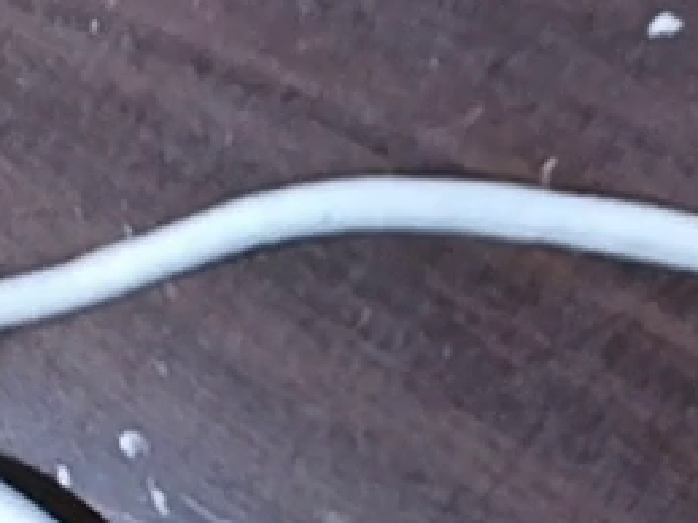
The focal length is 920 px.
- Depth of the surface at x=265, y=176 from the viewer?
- That's 10.7 cm.
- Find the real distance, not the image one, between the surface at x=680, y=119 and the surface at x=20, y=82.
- That's roughly 8.4 cm.
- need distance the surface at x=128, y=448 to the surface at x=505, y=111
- roughly 5.8 cm
